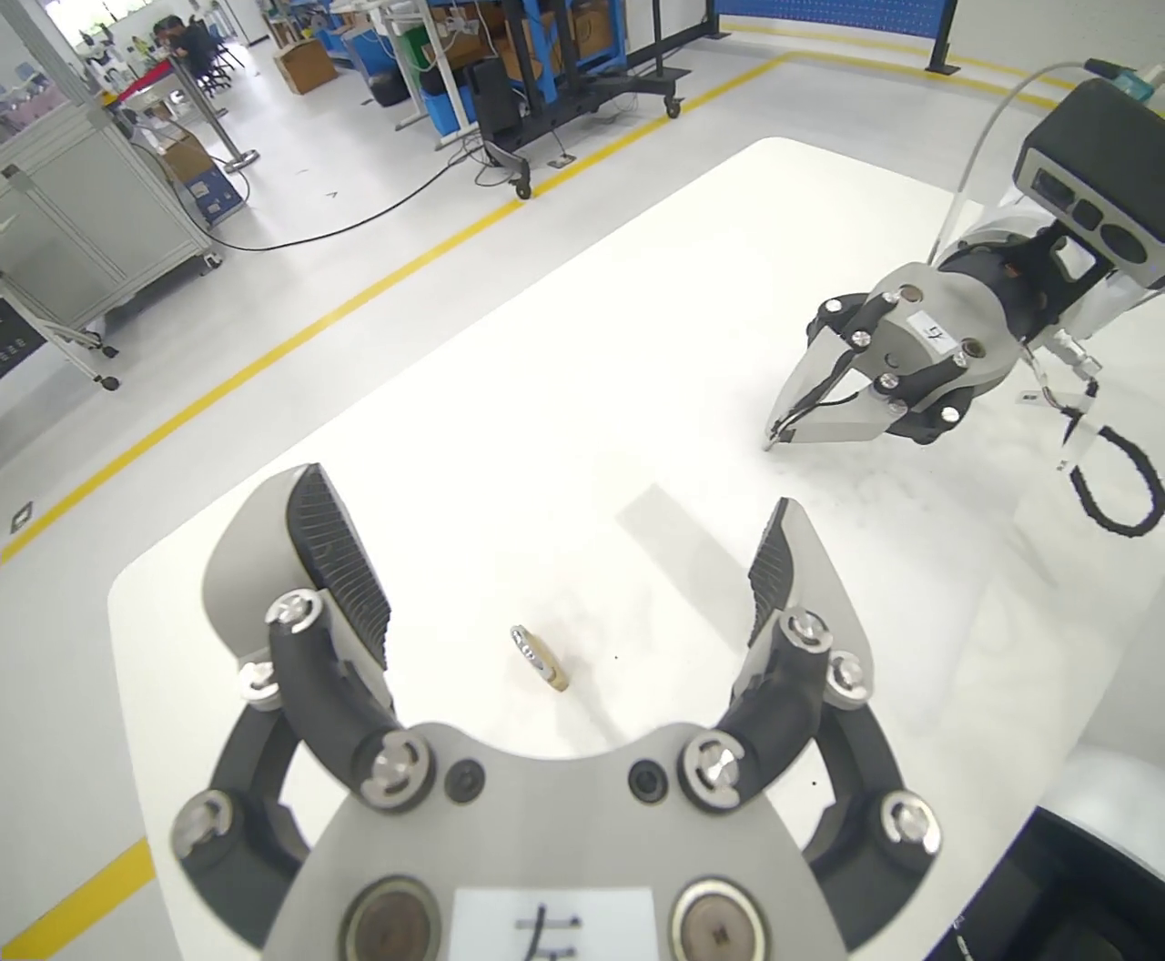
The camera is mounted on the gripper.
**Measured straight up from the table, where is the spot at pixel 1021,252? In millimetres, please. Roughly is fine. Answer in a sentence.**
The spot at pixel 1021,252 is 165 millimeters above the table.

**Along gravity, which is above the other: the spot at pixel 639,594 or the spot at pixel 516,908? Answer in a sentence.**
Of the spot at pixel 639,594 and the spot at pixel 516,908, the spot at pixel 516,908 is higher.

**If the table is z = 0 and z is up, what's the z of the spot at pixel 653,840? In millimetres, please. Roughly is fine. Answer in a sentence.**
Measured up from the table, the spot at pixel 653,840 is at 249 millimeters.

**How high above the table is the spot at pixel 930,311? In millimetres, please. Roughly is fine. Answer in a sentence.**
The spot at pixel 930,311 is 157 millimeters above the table.

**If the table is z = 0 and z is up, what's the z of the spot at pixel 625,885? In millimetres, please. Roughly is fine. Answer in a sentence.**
The spot at pixel 625,885 is 252 millimeters above the table.

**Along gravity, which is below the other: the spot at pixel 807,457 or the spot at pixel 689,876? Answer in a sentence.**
Of the spot at pixel 807,457 and the spot at pixel 689,876, the spot at pixel 807,457 is lower.

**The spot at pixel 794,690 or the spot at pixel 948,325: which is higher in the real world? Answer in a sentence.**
Of the spot at pixel 794,690 and the spot at pixel 948,325, the spot at pixel 794,690 is higher.

